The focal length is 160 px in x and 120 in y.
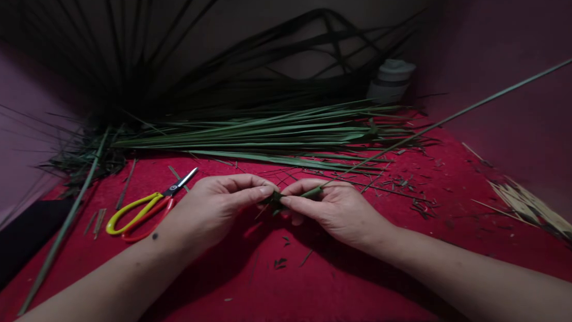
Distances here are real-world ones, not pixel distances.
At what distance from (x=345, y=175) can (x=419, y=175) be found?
0.362 ft

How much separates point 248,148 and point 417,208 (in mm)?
296

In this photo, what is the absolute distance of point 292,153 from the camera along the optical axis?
31.1cm

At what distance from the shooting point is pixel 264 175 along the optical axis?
28.6cm

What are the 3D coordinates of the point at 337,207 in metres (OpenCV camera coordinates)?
(0.047, 0.057, 0.145)

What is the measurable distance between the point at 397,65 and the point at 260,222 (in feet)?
1.495

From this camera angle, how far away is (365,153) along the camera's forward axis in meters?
0.293

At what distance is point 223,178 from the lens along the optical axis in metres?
0.168

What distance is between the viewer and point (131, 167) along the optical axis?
0.349 meters

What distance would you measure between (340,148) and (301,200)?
0.600 feet

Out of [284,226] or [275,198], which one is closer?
[275,198]

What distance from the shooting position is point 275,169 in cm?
29.1

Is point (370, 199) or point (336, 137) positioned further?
point (336, 137)

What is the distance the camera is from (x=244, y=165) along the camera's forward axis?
1.013ft

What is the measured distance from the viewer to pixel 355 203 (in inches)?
5.70

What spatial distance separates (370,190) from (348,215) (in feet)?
0.389

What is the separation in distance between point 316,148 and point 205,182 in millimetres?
211

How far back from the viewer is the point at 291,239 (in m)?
0.196

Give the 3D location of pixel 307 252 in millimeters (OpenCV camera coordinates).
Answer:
(26, 143, 183)

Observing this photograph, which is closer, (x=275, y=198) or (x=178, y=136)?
(x=275, y=198)

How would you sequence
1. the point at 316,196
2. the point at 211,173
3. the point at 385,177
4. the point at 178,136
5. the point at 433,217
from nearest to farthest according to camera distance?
the point at 316,196 → the point at 433,217 → the point at 385,177 → the point at 211,173 → the point at 178,136

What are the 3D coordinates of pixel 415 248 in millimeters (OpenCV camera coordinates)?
(104, 94, 123)

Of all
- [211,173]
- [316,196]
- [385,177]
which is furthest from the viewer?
[211,173]
